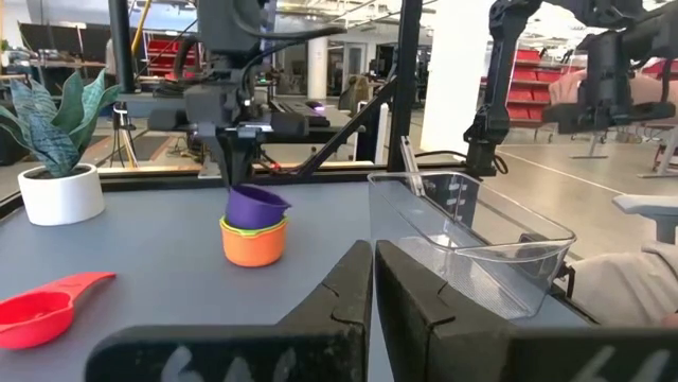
Check whether the purple cup measures more than 1 inch from side to side. Return JSON. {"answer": true}
